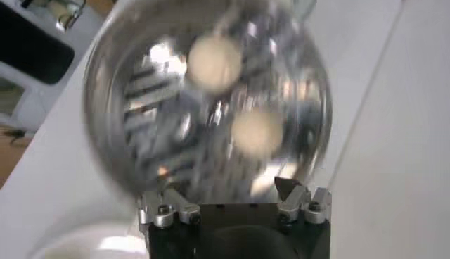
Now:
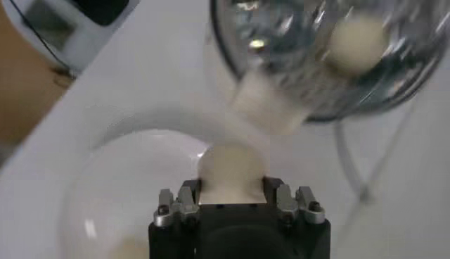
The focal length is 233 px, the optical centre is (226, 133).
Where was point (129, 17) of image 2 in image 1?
[48, 116]
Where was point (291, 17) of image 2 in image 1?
[188, 118]
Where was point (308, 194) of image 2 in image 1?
on the gripper
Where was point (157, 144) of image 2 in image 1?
[93, 239]
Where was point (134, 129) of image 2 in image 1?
[70, 225]
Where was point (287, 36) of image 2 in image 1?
[188, 137]
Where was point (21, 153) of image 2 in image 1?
out of view
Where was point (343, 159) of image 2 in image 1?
hidden
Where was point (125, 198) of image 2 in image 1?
out of view
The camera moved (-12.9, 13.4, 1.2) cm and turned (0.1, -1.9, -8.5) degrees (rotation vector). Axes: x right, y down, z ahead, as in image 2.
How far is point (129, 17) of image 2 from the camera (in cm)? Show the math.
Match in image 1: (48, 116)
Lens distortion: small
Without the rotation = (48, 116) rotated by (-0.1, 1.9, 8.5) degrees = (64, 92)
Disparity in y = 92 - 17 = 75 px
Pixels from centre = 92 - 133 = -41 px
Depth = (focal length * move down - pixels from centre * move ahead) / disparity = (233 * 13.4 - (-41) * 1.2) / 75 = (3122.2 - (-49.2)) / 75 = 3171.4 / 75 = 42.3 cm
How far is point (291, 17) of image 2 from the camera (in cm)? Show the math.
Match in image 1: (188, 118)
Lens distortion: small
Without the rotation = (188, 118) rotated by (-0.1, 1.9, 8.5) degrees = (198, 114)
Disparity in y = 114 - 17 = 97 px
Pixels from centre = 114 - 133 = -19 px
Depth = (focal length * move down - pixels from centre * move ahead) / disparity = (233 * 13.4 - (-19) * 1.2) / 97 = (3122.2 - (-22.8)) / 97 = 3145 / 97 = 32.4 cm
